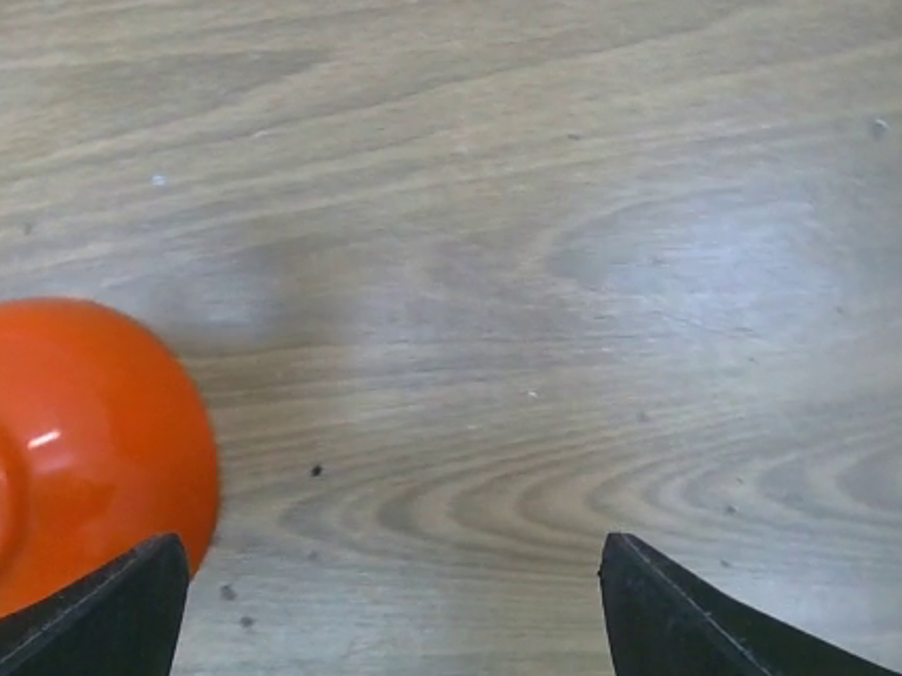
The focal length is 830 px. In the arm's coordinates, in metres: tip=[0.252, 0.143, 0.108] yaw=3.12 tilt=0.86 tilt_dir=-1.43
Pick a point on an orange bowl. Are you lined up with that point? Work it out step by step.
Orange bowl: pixel (28, 439)
Going straight down, the gripper lands at: (459, 509)
Offset right in the picture ≈ -0.104 m
Offset up in the picture ≈ 0.021 m
Picture right, in the arm's axes = (cos(yaw), sin(yaw)) = (cos(3.12), sin(3.12)) = (-1.000, 0.022)
Picture up, in the arm's axes = (-sin(yaw), cos(yaw)) = (-0.022, -1.000)
Move = offset right * picture right + offset up * picture up = -0.104 * (-1.000, 0.022) + 0.021 * (-0.022, -1.000) = (0.104, -0.023) m
Target = tip + move = (0.252, 0.143) + (0.104, -0.023) = (0.356, 0.120) m
Distance to move = sqrt(0.104^2 + (-0.023)^2) = 0.107 m
Lined up (within 0.02 m)? 0.107 >= 0.02, so no
